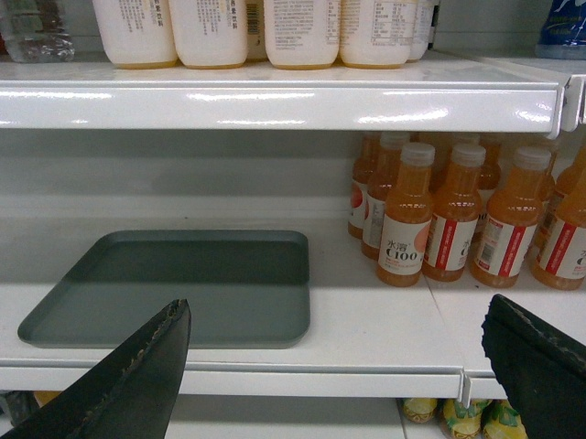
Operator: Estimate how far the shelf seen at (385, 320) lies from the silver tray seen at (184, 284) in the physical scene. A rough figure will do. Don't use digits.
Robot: twenty-eight centimetres
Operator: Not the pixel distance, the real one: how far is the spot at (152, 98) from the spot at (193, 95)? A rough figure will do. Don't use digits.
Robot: three centimetres
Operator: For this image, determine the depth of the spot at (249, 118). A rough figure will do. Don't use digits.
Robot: twenty-six centimetres
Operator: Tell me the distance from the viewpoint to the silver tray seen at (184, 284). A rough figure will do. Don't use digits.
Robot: fifty-three centimetres
